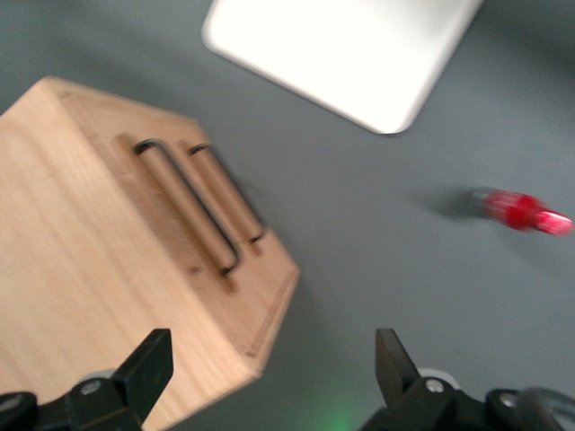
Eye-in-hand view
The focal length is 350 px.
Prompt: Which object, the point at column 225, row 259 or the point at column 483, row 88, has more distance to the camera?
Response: point at column 483, row 88

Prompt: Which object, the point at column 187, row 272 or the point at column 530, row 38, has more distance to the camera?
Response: point at column 530, row 38

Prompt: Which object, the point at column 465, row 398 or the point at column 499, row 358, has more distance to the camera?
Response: point at column 499, row 358

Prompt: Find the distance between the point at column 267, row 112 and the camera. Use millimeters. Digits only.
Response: 595

